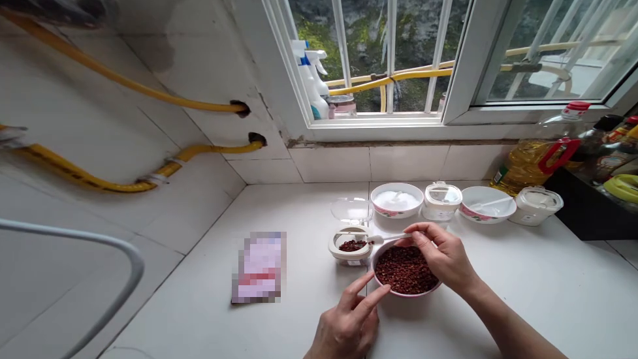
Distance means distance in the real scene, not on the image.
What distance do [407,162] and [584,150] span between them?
1.343 ft

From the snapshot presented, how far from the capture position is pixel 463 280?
195mm

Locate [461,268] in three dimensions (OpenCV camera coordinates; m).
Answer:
(0.166, 0.143, 0.199)

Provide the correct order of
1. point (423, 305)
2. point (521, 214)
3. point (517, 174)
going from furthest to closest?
1. point (517, 174)
2. point (521, 214)
3. point (423, 305)

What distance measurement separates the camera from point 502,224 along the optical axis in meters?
0.35

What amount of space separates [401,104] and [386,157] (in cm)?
786.9

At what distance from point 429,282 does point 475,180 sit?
436 mm

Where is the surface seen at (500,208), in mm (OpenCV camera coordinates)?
(402, 85, 364)

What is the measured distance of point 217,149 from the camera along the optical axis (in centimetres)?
57.6

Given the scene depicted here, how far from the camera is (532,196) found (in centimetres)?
31.3

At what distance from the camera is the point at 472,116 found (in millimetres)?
408

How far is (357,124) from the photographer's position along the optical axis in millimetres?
521

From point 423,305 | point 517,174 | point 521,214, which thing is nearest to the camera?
point 423,305

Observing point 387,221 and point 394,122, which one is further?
point 394,122

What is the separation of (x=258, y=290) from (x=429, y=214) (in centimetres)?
36.8

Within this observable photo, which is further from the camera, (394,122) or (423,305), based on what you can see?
(394,122)

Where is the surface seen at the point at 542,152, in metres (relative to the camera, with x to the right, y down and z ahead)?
(0.459, -0.083, 0.325)

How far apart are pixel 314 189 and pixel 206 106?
0.32 meters

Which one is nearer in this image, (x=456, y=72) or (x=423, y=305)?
(x=423, y=305)

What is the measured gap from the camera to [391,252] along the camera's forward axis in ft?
1.12

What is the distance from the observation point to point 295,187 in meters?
0.65

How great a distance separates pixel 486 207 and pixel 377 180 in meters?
0.30

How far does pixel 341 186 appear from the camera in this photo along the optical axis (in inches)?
23.68
